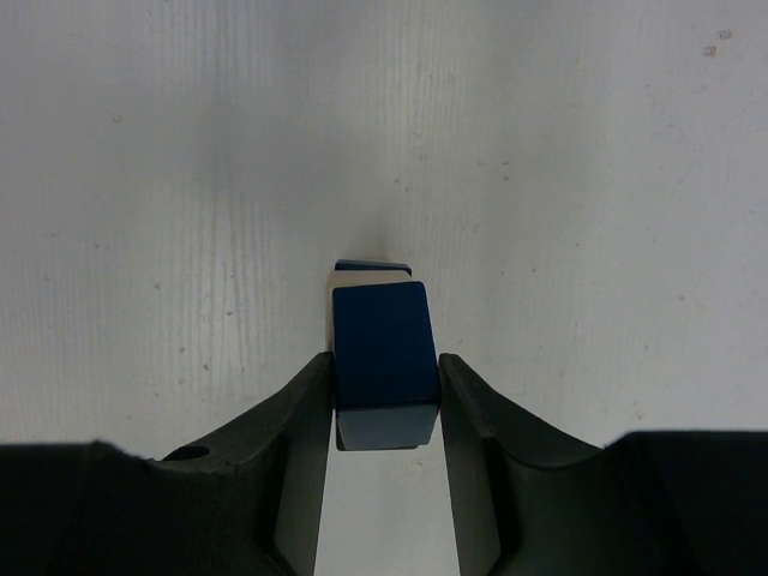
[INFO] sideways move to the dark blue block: Left: 0.002 metres
